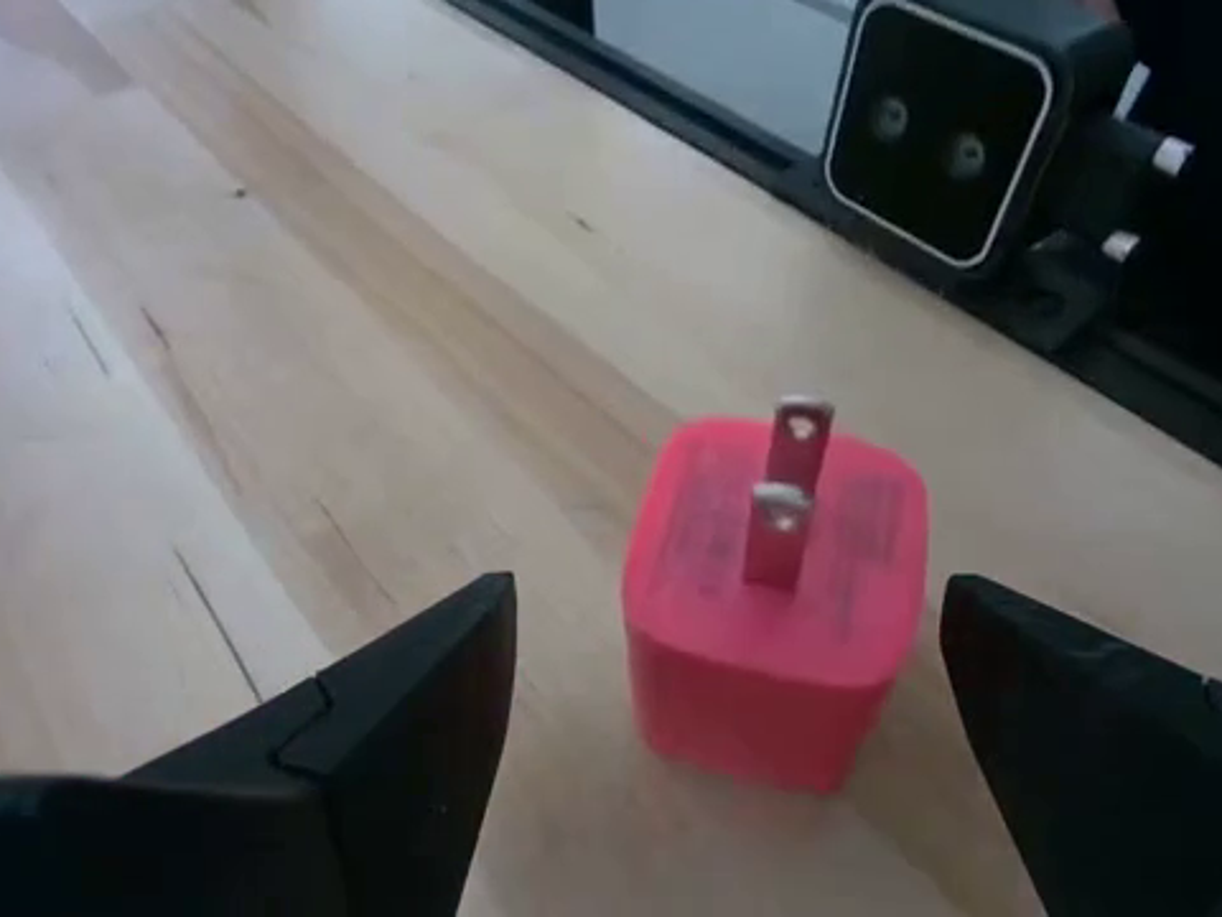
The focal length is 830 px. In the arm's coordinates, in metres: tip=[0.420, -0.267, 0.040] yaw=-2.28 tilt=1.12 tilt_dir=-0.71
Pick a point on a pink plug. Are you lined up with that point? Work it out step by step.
Pink plug: at (777, 599)
Spot straight below the gripper: (735, 609)
Gap right in the image: about 0.004 m
Gap up in the image: about -0.003 m
Image right, in the arm's axes = (cos(yaw), sin(yaw)) = (cos(-2.28), sin(-2.28)) = (-0.651, -0.759)
Image up, in the arm's axes = (-sin(yaw), cos(yaw)) = (0.759, -0.651)
Move = gap right * image right + gap up * image up = 0.004 * (-0.651, -0.759) + (-0.003) * (0.759, -0.651) = (-0.005, -0.001) m
Target = tip + move = (0.420, -0.267) + (-0.005, -0.001) = (0.415, -0.268) m
Distance to move = sqrt((-0.005)^2 + (-0.001)^2) = 0.005 m
Lined up (within 0.02 m)? 0.005 < 0.02, so yes
